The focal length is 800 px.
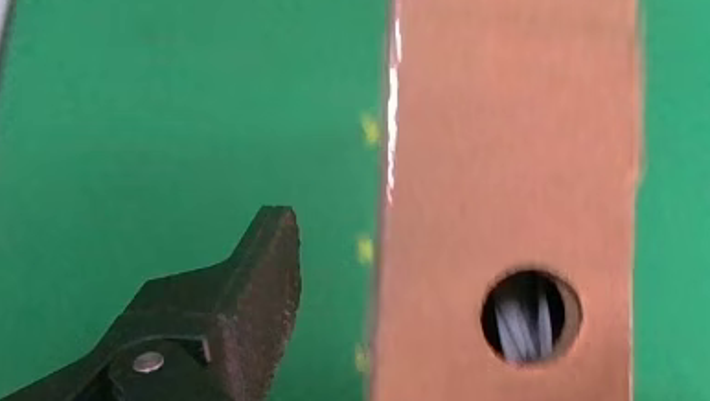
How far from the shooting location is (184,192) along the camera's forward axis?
1.397 ft

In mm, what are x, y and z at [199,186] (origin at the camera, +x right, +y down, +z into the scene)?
(-76, -7, 425)

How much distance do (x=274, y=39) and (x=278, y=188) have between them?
0.254 feet

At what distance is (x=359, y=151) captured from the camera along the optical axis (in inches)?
16.36

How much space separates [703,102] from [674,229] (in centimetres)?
6.9

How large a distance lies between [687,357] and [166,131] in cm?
28.7

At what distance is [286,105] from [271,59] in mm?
25

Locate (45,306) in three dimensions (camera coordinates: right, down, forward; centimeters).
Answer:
(-14.9, 5.2, 42.9)

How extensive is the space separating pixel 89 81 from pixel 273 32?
0.096 metres

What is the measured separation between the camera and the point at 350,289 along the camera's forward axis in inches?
16.12

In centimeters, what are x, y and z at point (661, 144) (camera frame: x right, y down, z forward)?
(15.7, -2.9, 39.3)

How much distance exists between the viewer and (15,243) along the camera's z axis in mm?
434

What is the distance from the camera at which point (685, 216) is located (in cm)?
38.8

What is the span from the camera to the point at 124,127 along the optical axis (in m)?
0.433

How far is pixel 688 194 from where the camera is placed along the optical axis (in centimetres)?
38.9

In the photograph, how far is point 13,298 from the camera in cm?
43.2

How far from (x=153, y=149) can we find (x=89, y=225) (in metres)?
0.049

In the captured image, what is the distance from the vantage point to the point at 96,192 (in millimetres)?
432
